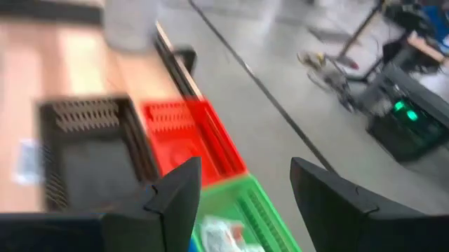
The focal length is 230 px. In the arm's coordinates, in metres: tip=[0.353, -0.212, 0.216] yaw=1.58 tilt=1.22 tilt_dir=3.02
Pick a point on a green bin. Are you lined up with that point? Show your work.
Green bin: at (234, 200)
Where the gripper would land, going straight down: below the picture
Gap right in the picture ≈ 0.074 m
Gap up in the picture ≈ 0.107 m
Picture right, in the arm's axes = (cos(yaw), sin(yaw)) = (cos(1.58), sin(1.58)) = (-0.009, 1.000)
Picture up, in the arm's axes = (-sin(yaw), cos(yaw)) = (-1.000, -0.009)
Move = gap right × picture right + gap up × picture up = 0.074 × (-0.009, 1.000) + 0.107 × (-1.000, -0.009) = (-0.108, 0.073) m
Target = tip + move = (0.353, -0.212) + (-0.108, 0.073) = (0.245, -0.139) m
Distance to move = √((-0.108)² + 0.073²) = 0.130 m
Lined up (within 0.02 m)? 0.130 ≥ 0.02, so no
